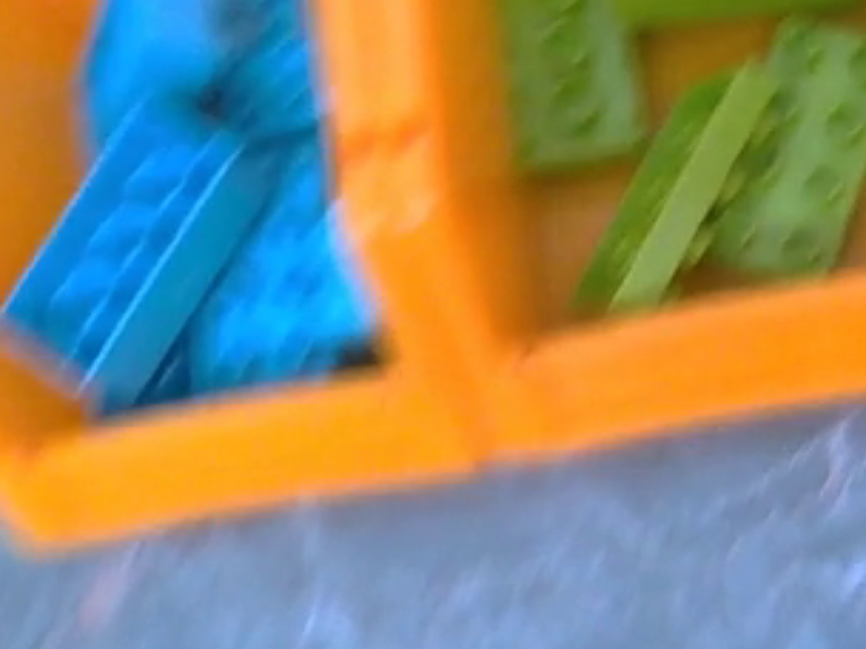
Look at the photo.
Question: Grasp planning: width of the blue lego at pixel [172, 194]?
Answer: Approximately 1.4 in.

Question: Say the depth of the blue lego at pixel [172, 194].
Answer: Maybe 10.2 in.

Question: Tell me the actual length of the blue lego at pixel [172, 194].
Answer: It measures roughly 2.7 in.

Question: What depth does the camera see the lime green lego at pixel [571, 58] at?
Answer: The lime green lego at pixel [571, 58] sits about 11.0 in away.

